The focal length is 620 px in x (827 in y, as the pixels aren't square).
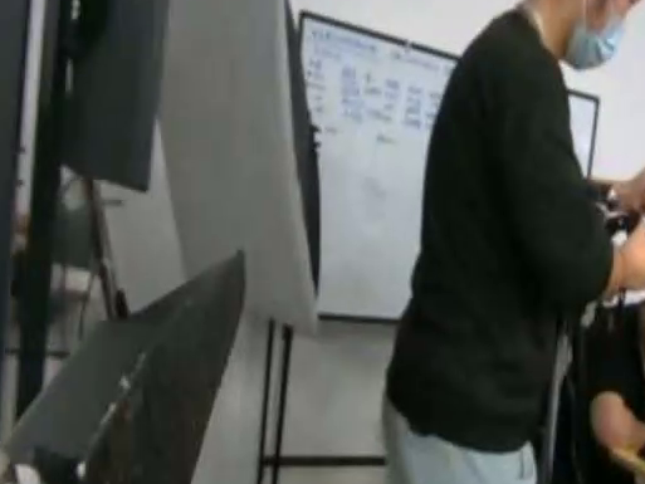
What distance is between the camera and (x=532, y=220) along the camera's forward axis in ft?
3.434

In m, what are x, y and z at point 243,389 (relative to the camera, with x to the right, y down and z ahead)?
(-0.368, 0.530, 3.013)

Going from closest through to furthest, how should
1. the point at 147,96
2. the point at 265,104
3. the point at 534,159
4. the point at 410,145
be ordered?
the point at 147,96, the point at 534,159, the point at 265,104, the point at 410,145

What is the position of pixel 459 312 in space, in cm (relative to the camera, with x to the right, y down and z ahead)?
(25.8, 9.9, 113.1)

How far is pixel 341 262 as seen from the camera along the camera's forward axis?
2744 mm

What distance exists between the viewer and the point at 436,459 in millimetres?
1130

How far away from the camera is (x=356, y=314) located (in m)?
2.782

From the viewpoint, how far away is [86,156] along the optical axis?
55.8cm

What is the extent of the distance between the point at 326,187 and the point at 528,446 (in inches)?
65.31

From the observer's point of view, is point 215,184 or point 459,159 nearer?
point 459,159

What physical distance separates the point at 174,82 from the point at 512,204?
3.151 ft

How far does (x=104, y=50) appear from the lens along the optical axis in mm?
545

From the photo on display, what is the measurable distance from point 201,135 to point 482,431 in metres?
0.967

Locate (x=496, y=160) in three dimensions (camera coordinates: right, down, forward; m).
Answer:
(0.318, -0.114, 1.098)

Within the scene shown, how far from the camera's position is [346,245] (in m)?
2.742

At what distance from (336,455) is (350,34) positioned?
1492 mm

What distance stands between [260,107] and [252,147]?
100 mm

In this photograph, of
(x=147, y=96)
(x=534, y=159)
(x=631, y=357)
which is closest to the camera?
(x=147, y=96)

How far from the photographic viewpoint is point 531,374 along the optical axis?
1.123m

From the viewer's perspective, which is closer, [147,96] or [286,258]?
[147,96]

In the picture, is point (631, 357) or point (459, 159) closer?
point (459, 159)

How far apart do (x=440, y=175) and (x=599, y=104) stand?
90.53 inches

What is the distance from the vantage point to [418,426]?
1.176 meters
